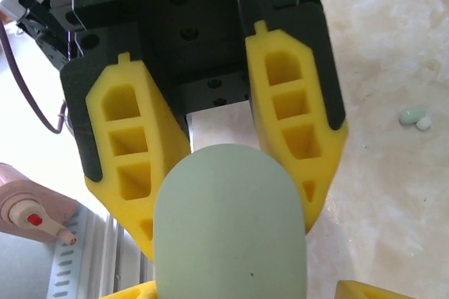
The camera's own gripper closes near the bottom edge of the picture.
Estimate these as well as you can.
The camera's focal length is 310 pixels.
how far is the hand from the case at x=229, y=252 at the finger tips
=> 0.025 meters away.
